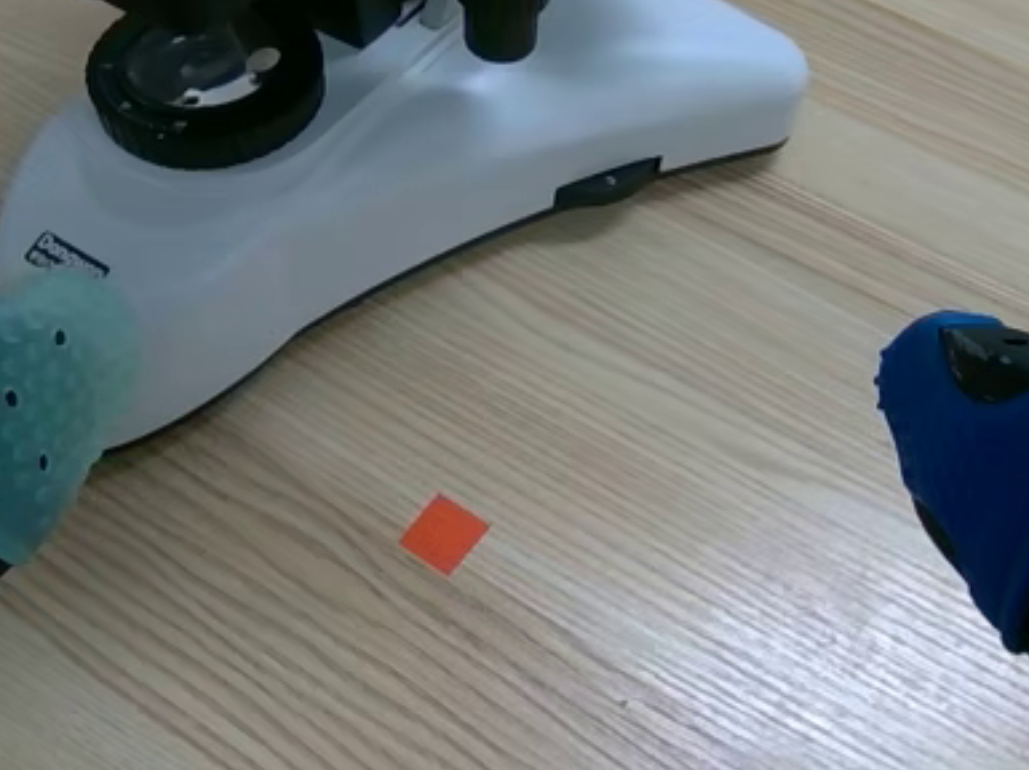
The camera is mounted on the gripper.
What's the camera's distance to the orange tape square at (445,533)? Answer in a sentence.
The depth of the orange tape square at (445,533) is 12.2 inches.
